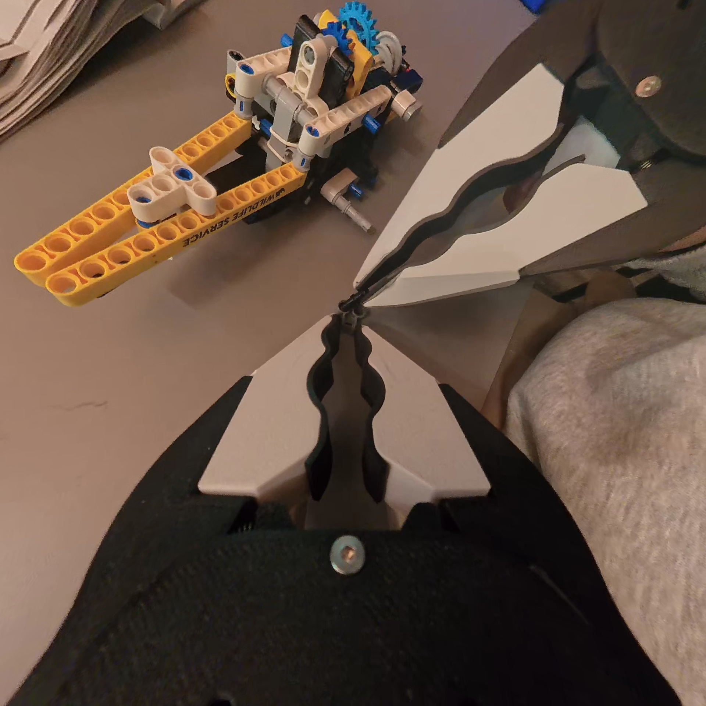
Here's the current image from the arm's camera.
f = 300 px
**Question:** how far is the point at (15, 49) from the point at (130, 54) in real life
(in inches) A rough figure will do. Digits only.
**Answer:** 2

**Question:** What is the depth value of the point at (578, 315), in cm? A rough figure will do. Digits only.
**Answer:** 22

